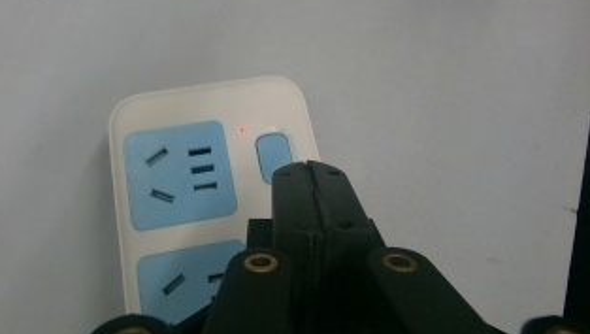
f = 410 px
Which object, the spot at pixel <400, 40> or the spot at pixel <66, 104>, has more distance to the camera?
=> the spot at pixel <400, 40>
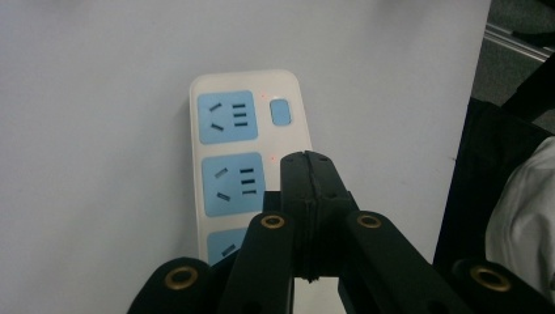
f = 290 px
Which object, the spot at pixel <492, 200> or the spot at pixel <295, 33>, has more distance to the camera?
=> the spot at pixel <492, 200>
